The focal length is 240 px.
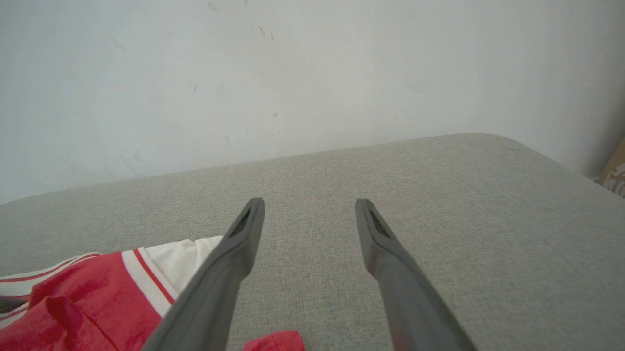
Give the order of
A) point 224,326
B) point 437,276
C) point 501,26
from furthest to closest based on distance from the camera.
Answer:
point 501,26 → point 437,276 → point 224,326

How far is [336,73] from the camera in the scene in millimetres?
504

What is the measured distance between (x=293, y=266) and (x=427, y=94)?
1.631 feet

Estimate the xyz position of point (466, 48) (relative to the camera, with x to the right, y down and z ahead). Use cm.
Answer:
(32.2, -26.2, 48.5)

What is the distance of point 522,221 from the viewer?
0.782 feet

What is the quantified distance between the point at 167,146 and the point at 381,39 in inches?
20.92

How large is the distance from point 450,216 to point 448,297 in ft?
0.323

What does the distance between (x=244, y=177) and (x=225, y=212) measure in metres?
0.095

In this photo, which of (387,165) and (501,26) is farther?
(501,26)

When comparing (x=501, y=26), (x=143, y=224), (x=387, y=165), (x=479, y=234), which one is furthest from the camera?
(x=501, y=26)

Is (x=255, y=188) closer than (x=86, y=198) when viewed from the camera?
Yes

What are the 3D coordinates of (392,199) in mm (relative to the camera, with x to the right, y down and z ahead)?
(98, 30, 289)

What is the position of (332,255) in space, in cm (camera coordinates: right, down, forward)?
(2.1, 7.6, 22.7)

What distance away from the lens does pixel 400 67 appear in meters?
0.503

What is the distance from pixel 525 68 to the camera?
0.512 meters

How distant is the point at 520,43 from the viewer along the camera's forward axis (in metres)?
0.483

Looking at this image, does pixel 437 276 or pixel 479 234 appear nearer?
pixel 437 276

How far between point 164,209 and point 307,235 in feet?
0.671

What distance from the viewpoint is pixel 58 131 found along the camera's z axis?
540mm

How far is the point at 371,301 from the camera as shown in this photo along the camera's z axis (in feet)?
0.618

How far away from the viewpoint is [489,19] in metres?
0.458

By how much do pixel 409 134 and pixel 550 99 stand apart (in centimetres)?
34.5

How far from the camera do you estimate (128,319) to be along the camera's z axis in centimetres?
17.1
